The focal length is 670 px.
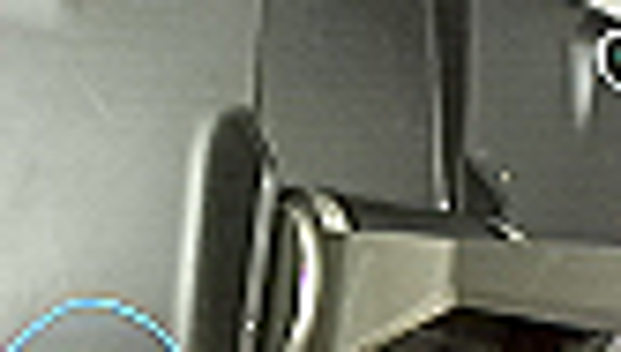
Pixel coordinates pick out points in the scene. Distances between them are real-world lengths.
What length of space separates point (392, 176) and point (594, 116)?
0.218 metres

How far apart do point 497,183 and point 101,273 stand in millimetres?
325

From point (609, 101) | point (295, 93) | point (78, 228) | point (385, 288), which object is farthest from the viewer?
point (609, 101)

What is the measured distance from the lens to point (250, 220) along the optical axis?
0.421 metres

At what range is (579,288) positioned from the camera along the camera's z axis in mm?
244

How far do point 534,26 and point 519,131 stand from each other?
0.338 feet

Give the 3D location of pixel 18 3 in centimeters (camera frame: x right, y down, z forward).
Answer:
(-17.9, -10.5, 41.9)

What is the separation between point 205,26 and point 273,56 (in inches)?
2.99

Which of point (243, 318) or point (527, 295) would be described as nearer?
point (527, 295)

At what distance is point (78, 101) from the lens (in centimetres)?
42.3

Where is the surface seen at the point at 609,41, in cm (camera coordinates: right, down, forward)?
(28.3, -12.6, 65.2)

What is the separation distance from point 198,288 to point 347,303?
11.8 cm

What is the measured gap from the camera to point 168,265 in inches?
16.75

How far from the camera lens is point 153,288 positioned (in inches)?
16.46

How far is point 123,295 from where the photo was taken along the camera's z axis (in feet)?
1.340

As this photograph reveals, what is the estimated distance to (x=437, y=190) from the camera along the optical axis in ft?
1.886

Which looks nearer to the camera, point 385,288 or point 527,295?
point 527,295

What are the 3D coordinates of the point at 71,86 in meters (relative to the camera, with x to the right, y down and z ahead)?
(-0.150, -0.056, 0.423)

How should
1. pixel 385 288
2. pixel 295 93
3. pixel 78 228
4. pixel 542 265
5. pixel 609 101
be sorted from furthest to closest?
pixel 609 101 > pixel 295 93 > pixel 78 228 > pixel 385 288 > pixel 542 265

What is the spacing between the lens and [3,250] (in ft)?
1.256

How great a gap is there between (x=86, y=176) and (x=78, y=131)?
2.9 centimetres

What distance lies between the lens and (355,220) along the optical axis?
0.403 m
